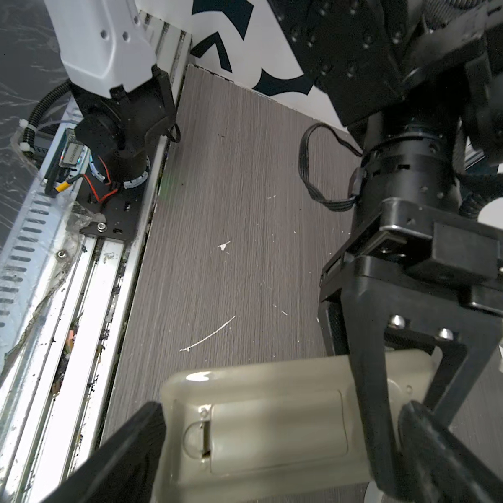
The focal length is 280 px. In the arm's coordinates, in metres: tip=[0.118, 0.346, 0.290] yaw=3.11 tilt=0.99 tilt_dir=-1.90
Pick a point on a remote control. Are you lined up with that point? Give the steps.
Remote control: at (270, 435)
Spot straight below the gripper: (255, 414)
Error right in the image ≈ 0.006 m
Error up in the image ≈ -0.007 m
Image right, in the arm's axes = (cos(yaw), sin(yaw)) = (cos(3.11), sin(3.11)) = (-1.000, 0.032)
Image up, in the arm's axes = (-sin(yaw), cos(yaw)) = (-0.032, -1.000)
Move = error right × image right + error up × image up = 0.006 × (-1.000, 0.032) + (-0.007) × (-0.032, -1.000) = (-0.006, 0.007) m
Target = tip + move = (0.118, 0.346) + (-0.006, 0.007) = (0.112, 0.353) m
Distance to move = √((-0.006)² + 0.007²) = 0.009 m
Lined up (within 0.02 m)? 0.009 < 0.02, so yes
